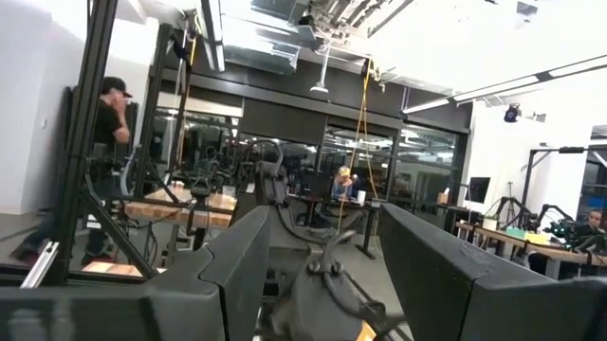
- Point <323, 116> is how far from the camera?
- I'd estimate 486.8 cm.
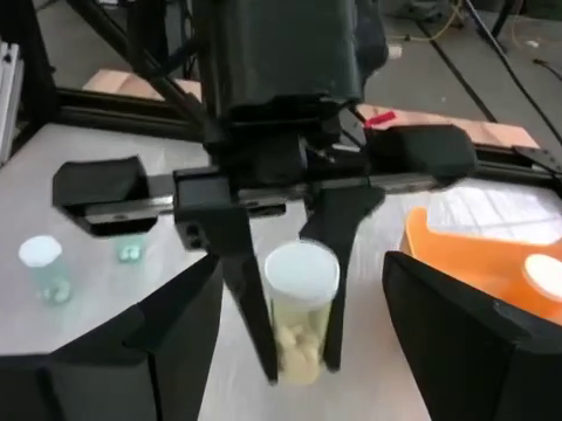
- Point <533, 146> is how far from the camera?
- I'd estimate 61.9 cm.
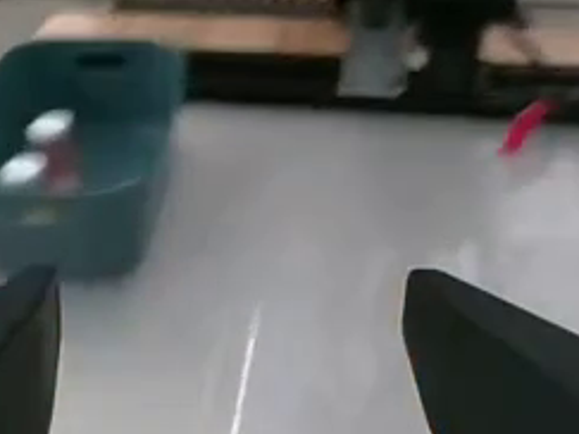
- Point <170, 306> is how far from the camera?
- I'd estimate 47.6 cm.
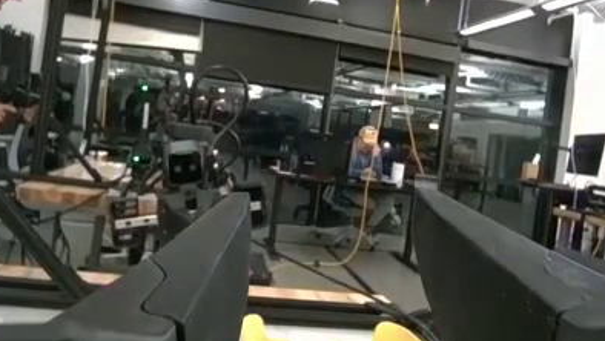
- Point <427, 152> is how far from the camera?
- I'd estimate 490.6 cm.
